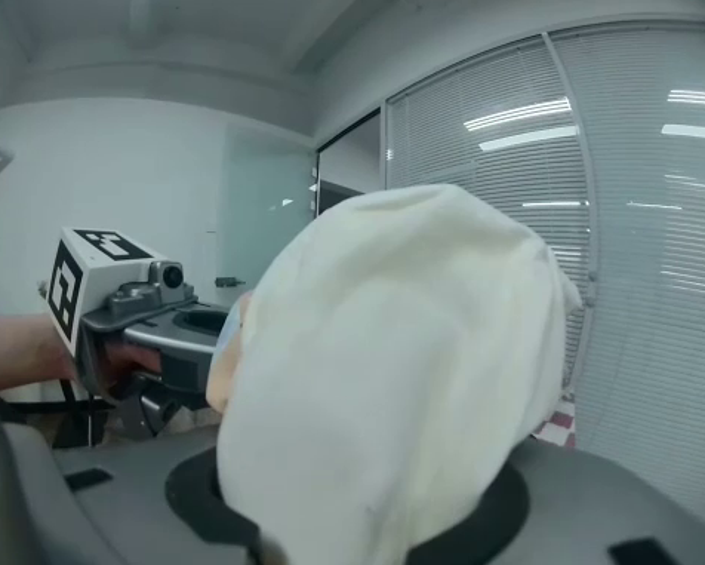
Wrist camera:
Comparing how far the spot at (350, 123) and the spot at (384, 116) are from the camera, the nearer is the spot at (384, 116).
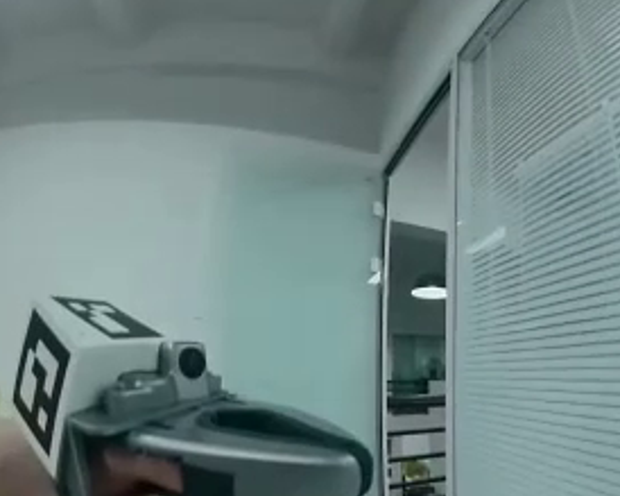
Comparing how far the spot at (530, 200) and the spot at (605, 465) are from the camera, the nearer is the spot at (605, 465).
